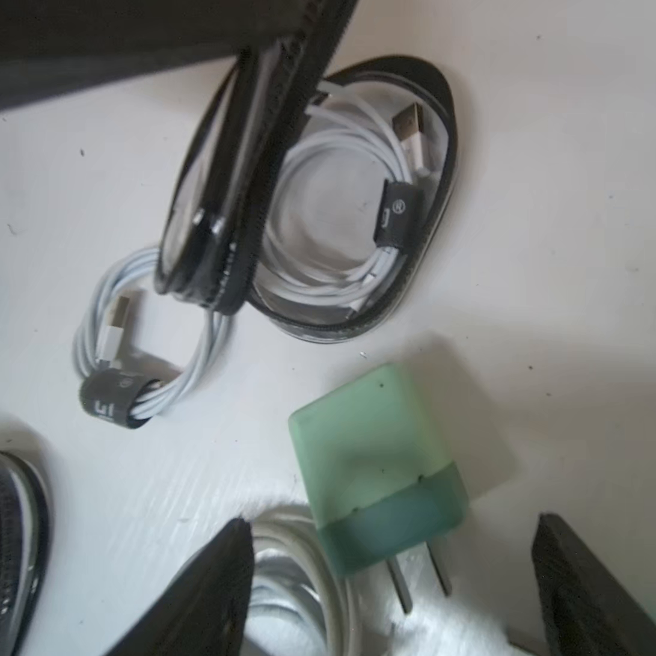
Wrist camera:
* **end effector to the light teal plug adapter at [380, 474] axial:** 1.9 cm
